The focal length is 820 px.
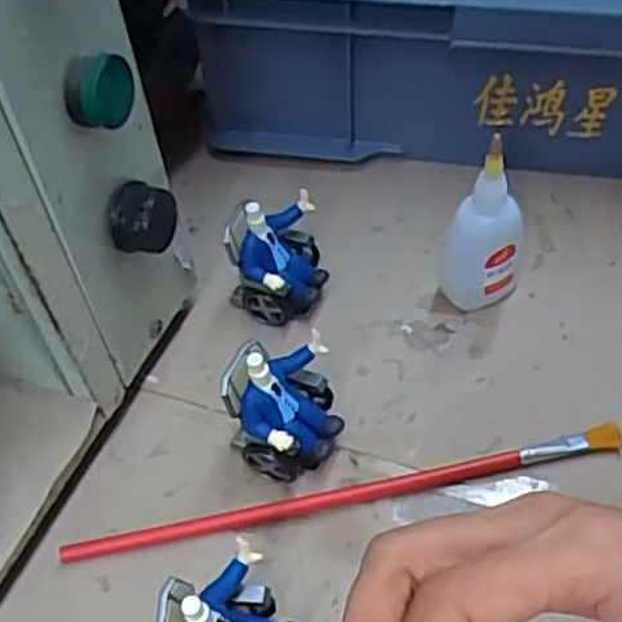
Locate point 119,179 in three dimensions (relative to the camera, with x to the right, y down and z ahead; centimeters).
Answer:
(-8.6, -5.9, 37.1)

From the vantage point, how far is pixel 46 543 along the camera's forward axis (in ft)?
1.20

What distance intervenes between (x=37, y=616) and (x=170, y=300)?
165mm

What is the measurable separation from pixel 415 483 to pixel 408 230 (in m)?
0.17

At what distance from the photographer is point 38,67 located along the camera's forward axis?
0.30 metres

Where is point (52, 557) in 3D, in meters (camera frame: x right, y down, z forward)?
(-0.115, 0.110, 0.363)

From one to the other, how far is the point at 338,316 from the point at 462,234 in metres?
0.08

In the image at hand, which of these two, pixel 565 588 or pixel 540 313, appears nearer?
pixel 565 588

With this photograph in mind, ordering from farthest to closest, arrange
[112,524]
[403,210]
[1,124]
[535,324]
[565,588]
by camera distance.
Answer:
[403,210]
[535,324]
[112,524]
[1,124]
[565,588]

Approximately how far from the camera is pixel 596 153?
0.49 m

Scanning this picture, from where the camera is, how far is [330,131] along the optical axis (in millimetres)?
510

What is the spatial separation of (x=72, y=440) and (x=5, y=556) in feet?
0.19

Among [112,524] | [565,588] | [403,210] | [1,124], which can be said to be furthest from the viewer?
[403,210]

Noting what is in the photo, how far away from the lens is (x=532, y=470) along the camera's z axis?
1.235 ft

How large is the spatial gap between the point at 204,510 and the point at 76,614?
0.232 feet

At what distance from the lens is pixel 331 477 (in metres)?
0.39

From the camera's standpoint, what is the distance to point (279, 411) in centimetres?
36.4

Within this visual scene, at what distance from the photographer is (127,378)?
401 millimetres

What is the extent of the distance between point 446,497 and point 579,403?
8.3 cm

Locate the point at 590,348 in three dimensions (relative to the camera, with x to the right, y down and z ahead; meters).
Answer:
(0.144, 0.020, 0.424)

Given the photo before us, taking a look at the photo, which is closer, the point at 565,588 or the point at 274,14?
the point at 565,588

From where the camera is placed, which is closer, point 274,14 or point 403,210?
point 274,14

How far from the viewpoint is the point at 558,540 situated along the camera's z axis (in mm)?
206
